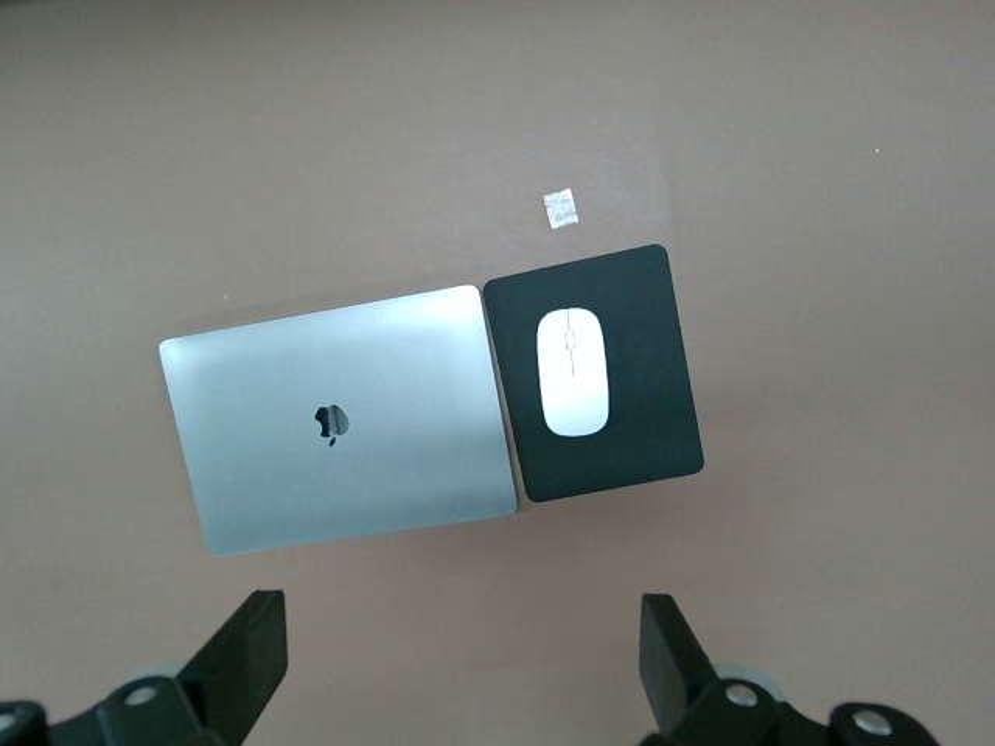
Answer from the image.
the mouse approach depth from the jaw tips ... 14.9 inches
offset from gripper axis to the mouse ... 2.7 inches to the right; 2.7 inches up
